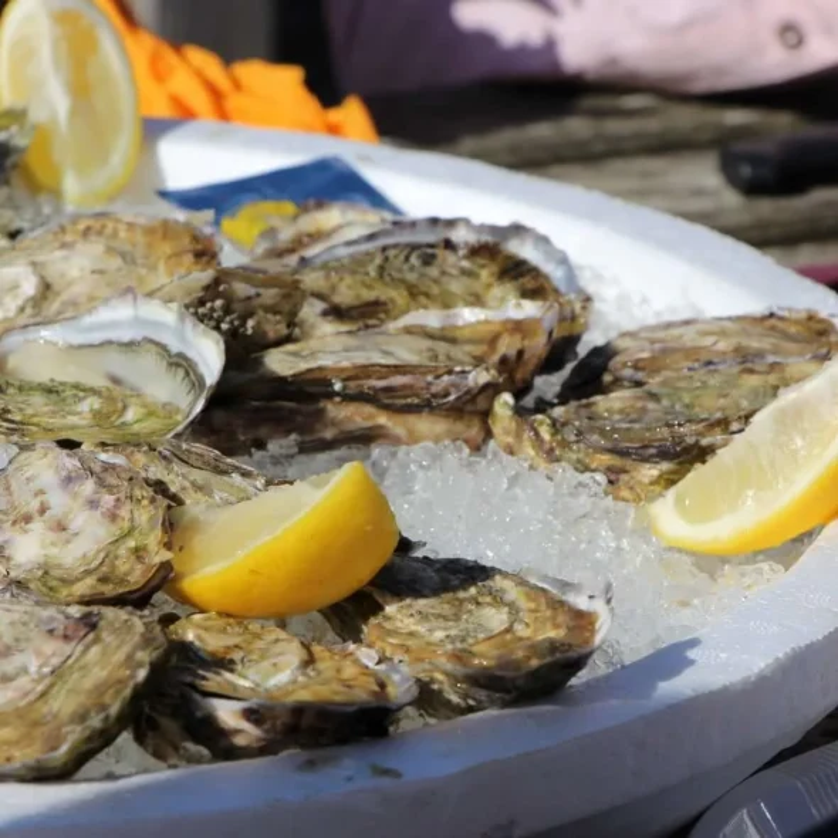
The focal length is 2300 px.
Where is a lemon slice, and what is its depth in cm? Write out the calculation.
Position in the image: (283, 546)
Edge pixels: (175, 574), (394, 517)
Size in the image = √((394 - 175)² + (574 - 517)²) = 226 px
Physical size ≈ 5.9 cm
Distance from the camera = focal length × physical size / size in the image = 2300 × 5.9 / 226 = 60.0 cm
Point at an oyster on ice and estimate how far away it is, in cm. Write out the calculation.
Position in the image: (450, 290)
Edge pixels: (289, 273), (587, 304)
Size in the image = √((587 - 289)² + (304 - 273)²) = 300 px
Physical size ≈ 10.3 cm
Distance from the camera = focal length × physical size / size in the image = 2300 × 10.3 / 300 = 79.0 cm
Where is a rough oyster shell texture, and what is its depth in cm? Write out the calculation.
Position in the image: (475, 631)
Edge pixels: (327, 614), (600, 642)
Size in the image = √((600 - 327)² + (642 - 614)²) = 274 px
Physical size ≈ 7.0 cm
Distance from the camera = focal length × physical size / size in the image = 2300 × 7.0 / 274 = 58.8 cm
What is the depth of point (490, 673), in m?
0.569
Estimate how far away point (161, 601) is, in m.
0.614
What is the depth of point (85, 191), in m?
0.957
